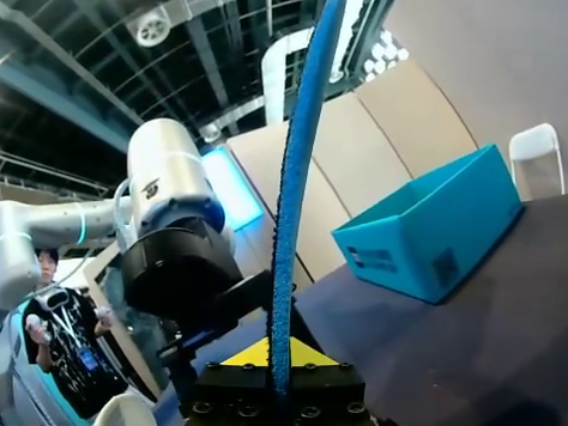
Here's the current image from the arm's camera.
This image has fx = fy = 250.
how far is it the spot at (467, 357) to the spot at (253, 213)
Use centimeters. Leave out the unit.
174.8

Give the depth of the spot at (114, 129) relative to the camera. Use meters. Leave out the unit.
3.910

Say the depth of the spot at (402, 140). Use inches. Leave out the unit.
89.6

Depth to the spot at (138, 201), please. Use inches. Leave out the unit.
8.7

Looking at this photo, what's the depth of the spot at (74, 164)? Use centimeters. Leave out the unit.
372.4

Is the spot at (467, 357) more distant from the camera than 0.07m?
yes

